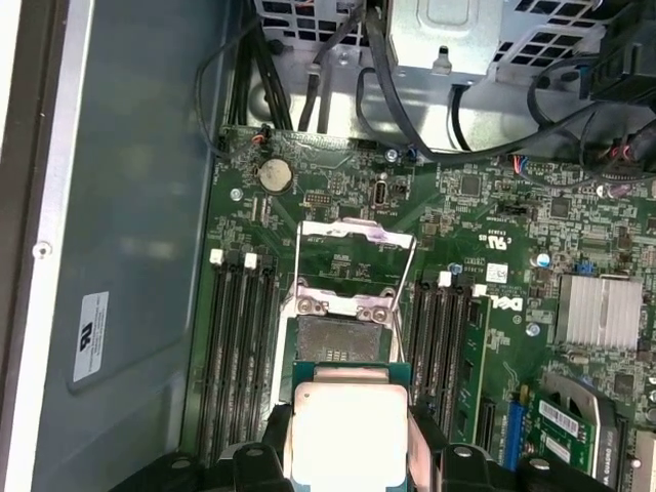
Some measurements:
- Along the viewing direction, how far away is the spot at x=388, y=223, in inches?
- Close to 10.1 in.
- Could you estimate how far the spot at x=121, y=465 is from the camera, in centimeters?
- Roughly 18.4 cm from the viewpoint.
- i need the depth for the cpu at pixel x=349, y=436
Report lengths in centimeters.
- I'd estimate 15.1 cm.
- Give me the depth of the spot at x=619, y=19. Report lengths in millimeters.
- Roughly 203 mm.
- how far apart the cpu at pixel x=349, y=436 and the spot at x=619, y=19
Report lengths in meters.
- Roughly 0.239 m in a straight line.
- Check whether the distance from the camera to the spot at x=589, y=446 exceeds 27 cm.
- No.
